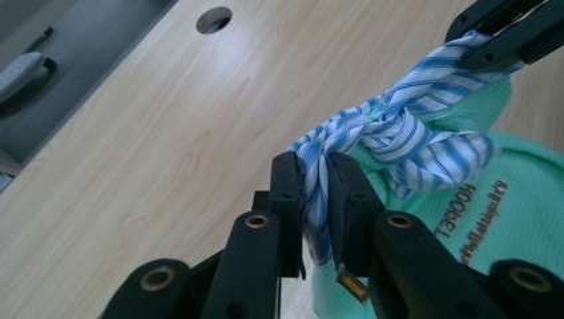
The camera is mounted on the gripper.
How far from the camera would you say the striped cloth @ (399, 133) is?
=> 0.101 m
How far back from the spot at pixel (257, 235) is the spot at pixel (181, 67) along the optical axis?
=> 0.274 m
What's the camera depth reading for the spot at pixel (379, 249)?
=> 0.065 m
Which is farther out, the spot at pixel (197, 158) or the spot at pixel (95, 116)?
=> The spot at pixel (95, 116)
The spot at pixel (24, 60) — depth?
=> 1.300 m
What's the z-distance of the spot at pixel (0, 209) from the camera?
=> 0.314 m
